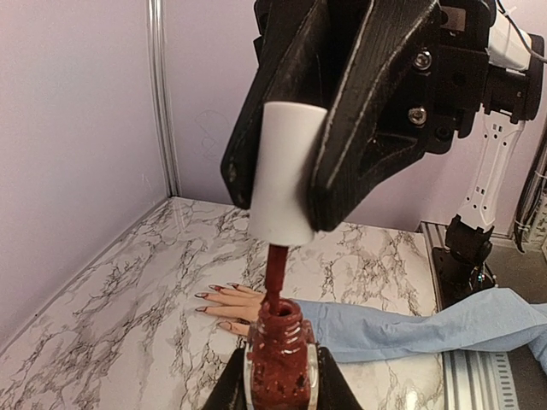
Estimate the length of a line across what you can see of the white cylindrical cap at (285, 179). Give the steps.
Actual size ≈ 3.1 cm
Edge pixels: (279, 245), (293, 103)
Size in the image = √((293 − 279)² + (245 − 103)²) = 143 px
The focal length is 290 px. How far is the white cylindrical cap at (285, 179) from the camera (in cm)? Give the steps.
Distance = focal length × actual size ÷ size in the image = 290 × 3.1 ÷ 143 = 6.3 cm
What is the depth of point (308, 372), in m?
0.070
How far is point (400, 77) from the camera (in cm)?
6.8
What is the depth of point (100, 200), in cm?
59.6
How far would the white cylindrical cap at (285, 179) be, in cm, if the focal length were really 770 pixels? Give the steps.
Distance = focal length × actual size ÷ size in the image = 770 × 3.1 ÷ 143 = 16.7 cm
